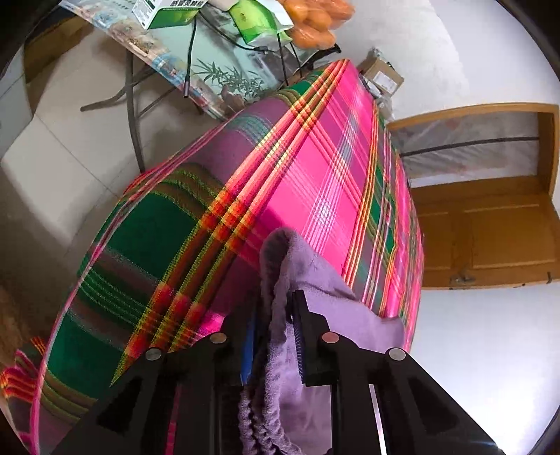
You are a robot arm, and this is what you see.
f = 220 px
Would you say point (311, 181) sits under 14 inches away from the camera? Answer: yes
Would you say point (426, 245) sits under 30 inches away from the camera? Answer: no
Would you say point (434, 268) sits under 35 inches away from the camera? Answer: no
